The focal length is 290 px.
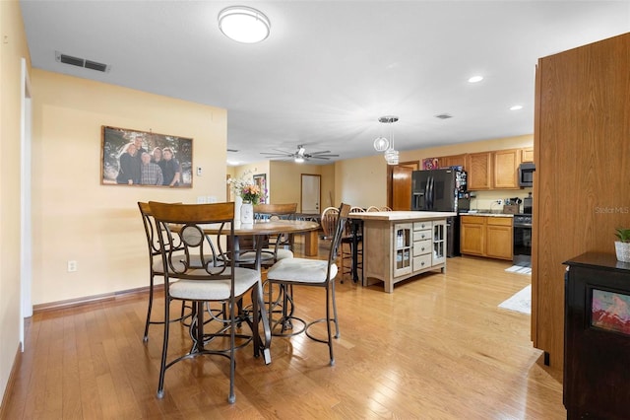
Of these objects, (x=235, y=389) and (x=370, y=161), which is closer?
(x=235, y=389)

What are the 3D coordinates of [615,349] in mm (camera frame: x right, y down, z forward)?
(1322, 612, 1288)

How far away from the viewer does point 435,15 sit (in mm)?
2021

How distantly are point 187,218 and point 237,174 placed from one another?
9467 millimetres

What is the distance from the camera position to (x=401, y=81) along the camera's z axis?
3125 mm

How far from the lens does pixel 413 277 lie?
4109mm

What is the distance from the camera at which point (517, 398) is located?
1.58 m

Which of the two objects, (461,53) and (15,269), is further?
(461,53)

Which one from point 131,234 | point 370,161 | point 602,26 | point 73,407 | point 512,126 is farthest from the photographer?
point 370,161

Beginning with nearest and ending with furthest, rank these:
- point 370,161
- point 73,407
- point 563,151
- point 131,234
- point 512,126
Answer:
point 73,407 < point 563,151 < point 131,234 < point 512,126 < point 370,161

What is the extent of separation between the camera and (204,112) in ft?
12.8

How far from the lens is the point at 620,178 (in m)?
1.62

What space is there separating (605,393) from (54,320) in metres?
3.86

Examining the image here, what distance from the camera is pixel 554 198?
1.84 metres

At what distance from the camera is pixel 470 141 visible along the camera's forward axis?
6027 mm

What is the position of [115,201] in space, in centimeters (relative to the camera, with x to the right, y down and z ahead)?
(-220, -9, 324)

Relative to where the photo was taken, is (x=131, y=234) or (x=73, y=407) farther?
(x=131, y=234)

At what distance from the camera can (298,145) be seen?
6.69m

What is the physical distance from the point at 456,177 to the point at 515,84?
279cm

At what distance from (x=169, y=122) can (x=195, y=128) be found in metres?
0.31

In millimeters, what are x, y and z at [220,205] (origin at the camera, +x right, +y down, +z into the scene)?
(-468, -22, 1459)

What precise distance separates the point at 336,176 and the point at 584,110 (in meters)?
7.75

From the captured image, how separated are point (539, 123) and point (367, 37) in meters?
1.37
